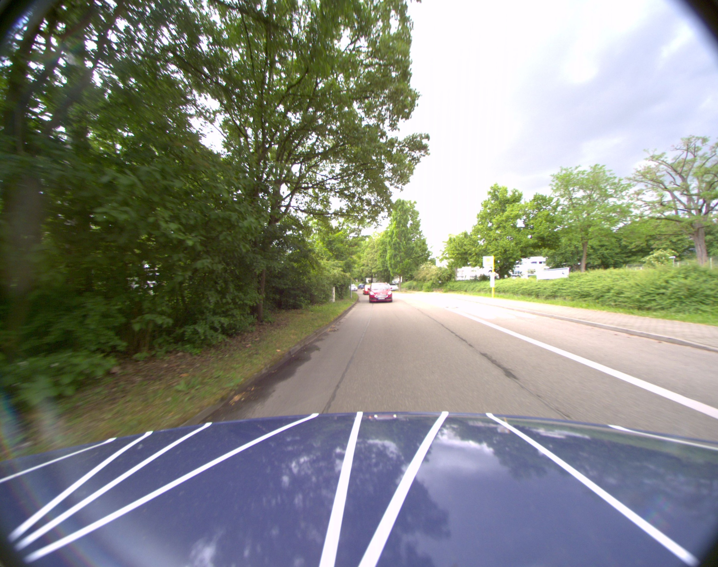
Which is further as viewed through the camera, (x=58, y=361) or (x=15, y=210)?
(x=58, y=361)

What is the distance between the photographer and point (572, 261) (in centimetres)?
6429

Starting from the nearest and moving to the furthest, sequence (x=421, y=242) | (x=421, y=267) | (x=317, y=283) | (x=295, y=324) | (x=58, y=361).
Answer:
(x=58, y=361) → (x=295, y=324) → (x=317, y=283) → (x=421, y=267) → (x=421, y=242)

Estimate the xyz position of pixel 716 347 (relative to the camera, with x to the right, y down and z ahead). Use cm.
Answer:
(764, 131, 541)

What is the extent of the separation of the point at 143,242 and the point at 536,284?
20.4 meters

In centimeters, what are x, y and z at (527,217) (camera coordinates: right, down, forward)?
(1760, -726, 2659)

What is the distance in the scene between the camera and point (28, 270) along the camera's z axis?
8.83 feet

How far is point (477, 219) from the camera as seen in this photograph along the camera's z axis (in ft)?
94.5

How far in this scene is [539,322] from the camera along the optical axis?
9702mm

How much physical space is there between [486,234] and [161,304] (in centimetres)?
2817

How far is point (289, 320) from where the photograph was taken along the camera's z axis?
31.3 ft

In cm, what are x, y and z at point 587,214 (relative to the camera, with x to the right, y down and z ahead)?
(2411, -755, 2676)

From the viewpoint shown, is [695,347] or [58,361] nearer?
[58,361]

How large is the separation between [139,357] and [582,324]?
11926mm

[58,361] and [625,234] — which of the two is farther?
[625,234]

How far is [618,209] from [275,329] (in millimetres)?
29174

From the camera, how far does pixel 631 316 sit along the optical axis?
31.4ft

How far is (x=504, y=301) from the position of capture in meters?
17.0

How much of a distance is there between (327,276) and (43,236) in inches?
465

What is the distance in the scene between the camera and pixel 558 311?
11.6 metres

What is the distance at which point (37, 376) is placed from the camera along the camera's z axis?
2642 mm

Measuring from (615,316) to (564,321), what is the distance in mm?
2416

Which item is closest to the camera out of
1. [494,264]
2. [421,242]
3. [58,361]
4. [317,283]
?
[58,361]
